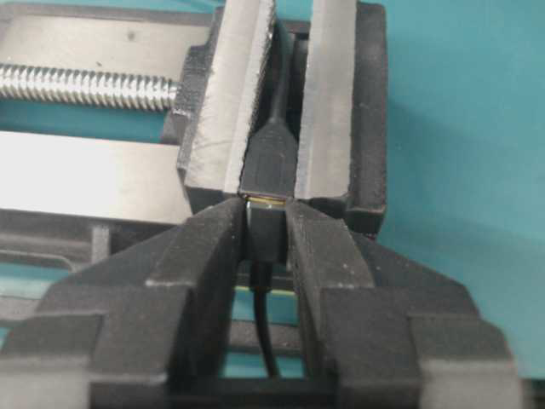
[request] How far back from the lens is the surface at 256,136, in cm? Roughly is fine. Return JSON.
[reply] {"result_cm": 20}
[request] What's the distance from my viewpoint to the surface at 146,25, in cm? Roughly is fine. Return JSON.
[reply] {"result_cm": 28}
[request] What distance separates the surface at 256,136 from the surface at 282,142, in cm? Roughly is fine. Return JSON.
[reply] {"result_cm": 1}
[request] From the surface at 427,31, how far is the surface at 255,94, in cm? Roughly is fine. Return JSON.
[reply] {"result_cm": 15}
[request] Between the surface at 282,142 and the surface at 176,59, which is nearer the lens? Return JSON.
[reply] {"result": "surface at 282,142"}
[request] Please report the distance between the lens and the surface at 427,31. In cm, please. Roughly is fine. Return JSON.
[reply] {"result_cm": 32}
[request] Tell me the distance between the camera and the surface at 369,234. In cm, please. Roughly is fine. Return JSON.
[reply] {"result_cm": 21}
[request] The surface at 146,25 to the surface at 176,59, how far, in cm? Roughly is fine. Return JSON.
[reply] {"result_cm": 3}
